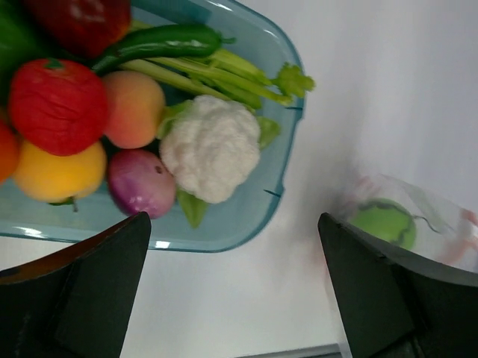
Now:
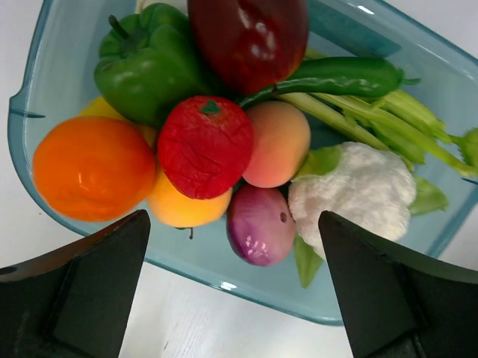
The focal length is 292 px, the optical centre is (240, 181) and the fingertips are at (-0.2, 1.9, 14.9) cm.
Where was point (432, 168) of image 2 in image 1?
[265, 107]
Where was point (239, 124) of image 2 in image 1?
[86, 78]
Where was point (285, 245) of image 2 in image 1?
[167, 193]
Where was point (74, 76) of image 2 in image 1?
out of view
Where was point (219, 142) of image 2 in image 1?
[69, 91]
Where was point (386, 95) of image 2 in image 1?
[214, 54]
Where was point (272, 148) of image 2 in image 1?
[129, 106]
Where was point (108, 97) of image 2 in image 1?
out of view
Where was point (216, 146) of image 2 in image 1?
[67, 94]
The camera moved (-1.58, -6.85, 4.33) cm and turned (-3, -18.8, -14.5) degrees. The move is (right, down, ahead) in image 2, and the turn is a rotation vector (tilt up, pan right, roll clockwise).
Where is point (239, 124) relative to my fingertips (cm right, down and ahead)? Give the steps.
Match in image 1: (86, 78)
Lens distortion: small
Without the rotation = (86, 78) rotated by (3, 18.8, 14.5) degrees = (220, 50)
Parallax in y = 50 - 124 = -74 px
Pixels from centre = 50 - 181 = -131 px
Depth = (focal length * move down - pixels from centre * move ahead) / parallax = (292 * (-6.85) - (-131) * 4.33) / (-74) = (-2000.2 - (-567.23)) / (-74) = -1432.97 / (-74) = 19.4 cm
Right of the camera = (x - centre x) * depth / focal length = (239 - 240) * 19.4 / 292 = -0.1 cm
Down from the camera = (y - centre y) * depth / focal length = (124 - 181) * 19.4 / 292 = -3.8 cm
Offset = (right, down, depth) - fingertips = (-0.1, -3.8, 19.4) - (-0.2, 1.9, 14.9) = (0.1, -5.7, 4.5) cm
Between the fingers? no
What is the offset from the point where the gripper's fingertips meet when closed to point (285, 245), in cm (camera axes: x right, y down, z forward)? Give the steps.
Match in image 1: (167, 193)
Lens distortion: small
Without the rotation = (167, 193) rotated by (3, 18.8, 14.5) degrees = (265, 171)
Parallax in y = 171 - 245 = -74 px
Pixels from centre = 171 - 181 = -10 px
Depth = (focal length * move down - pixels from centre * move ahead) / parallax = (292 * (-6.85) - (-10) * 4.33) / (-74) = (-2000.2 - (-43.3)) / (-74) = -1956.9 / (-74) = 26.4 cm
Right of the camera = (x - centre x) * depth / focal length = (285 - 240) * 26.4 / 292 = 4.1 cm
Down from the camera = (y - centre y) * depth / focal length = (245 - 181) * 26.4 / 292 = 5.8 cm
Offset = (right, down, depth) - fingertips = (4.1, 5.8, 26.4) - (-0.2, 1.9, 14.9) = (4.3, 3.9, 11.5) cm
Between the fingers? no
